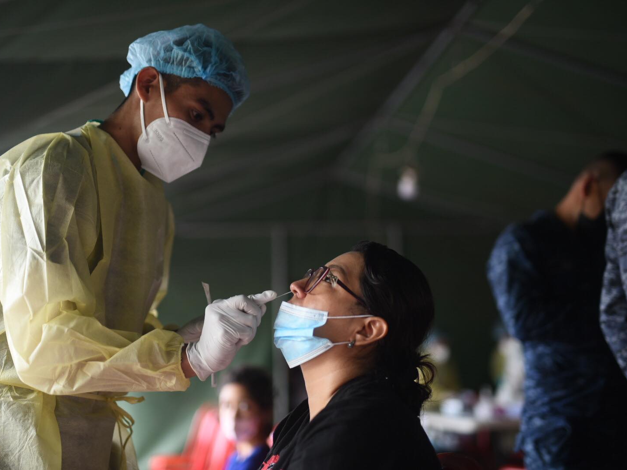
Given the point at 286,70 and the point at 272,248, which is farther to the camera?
the point at 272,248

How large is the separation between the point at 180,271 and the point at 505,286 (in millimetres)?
4874

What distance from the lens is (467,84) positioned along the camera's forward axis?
4611mm

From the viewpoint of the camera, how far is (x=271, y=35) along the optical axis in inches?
121

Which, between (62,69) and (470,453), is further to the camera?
(470,453)

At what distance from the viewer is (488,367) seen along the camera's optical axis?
843 centimetres

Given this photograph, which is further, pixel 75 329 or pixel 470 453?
pixel 470 453

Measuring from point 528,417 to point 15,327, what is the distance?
1.89 m

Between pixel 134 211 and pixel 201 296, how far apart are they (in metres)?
3.40

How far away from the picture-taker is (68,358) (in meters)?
1.23

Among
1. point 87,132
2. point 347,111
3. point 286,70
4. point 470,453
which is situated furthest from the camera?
point 470,453

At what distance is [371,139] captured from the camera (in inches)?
237

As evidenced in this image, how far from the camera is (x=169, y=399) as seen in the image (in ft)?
20.5

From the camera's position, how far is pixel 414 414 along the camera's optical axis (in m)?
1.55

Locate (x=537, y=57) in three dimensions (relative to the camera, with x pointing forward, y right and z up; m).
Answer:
(3.94, 1.39, 1.10)

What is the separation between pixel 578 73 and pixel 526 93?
53 centimetres

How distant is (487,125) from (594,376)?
10.6 feet

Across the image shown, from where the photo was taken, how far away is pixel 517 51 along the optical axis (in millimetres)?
3934

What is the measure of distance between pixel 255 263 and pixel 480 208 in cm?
277

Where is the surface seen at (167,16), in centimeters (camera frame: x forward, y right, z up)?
(242, -57, 85)

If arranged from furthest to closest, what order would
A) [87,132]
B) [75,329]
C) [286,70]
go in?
[286,70]
[87,132]
[75,329]

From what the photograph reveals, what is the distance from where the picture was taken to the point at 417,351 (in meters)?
1.65

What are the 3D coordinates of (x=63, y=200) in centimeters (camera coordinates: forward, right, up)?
(134, -54, 7)
